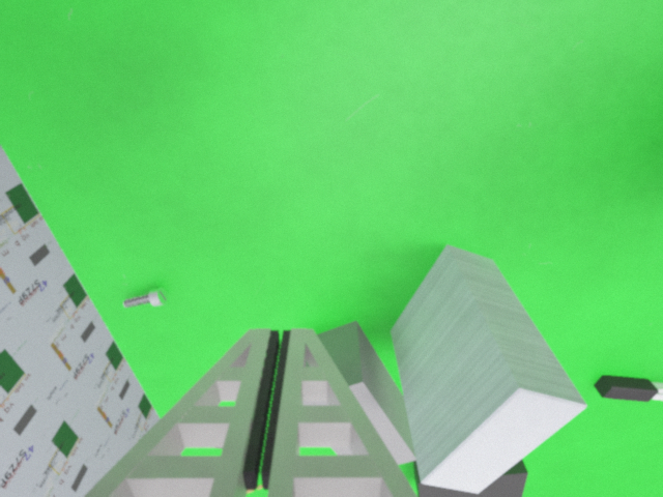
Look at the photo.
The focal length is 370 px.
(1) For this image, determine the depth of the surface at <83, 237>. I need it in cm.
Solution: 21.1 centimetres
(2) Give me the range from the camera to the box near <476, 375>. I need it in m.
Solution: 0.160 metres
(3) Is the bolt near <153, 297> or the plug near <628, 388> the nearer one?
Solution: the bolt
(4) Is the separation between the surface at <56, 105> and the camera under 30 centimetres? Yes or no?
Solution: yes
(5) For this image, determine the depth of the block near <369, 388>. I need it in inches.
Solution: 8.5 inches
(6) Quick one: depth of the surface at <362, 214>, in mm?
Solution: 205 millimetres
